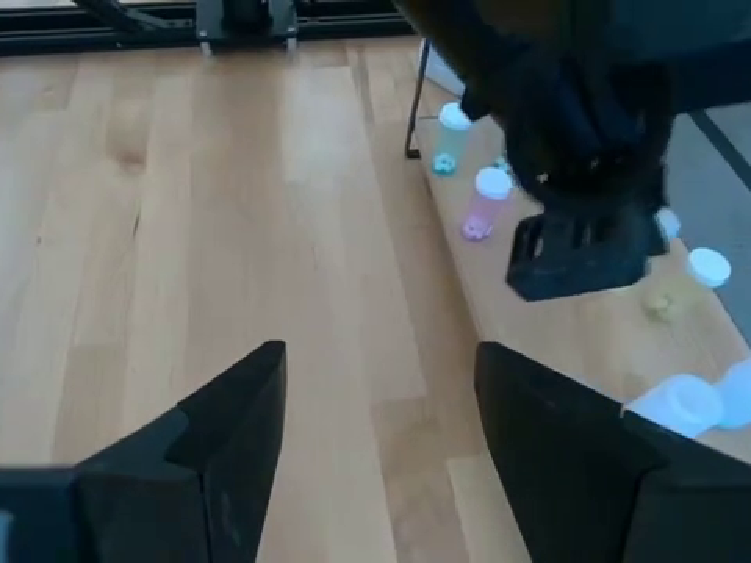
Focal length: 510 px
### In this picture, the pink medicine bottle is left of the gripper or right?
right

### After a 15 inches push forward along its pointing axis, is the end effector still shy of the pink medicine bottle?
No.

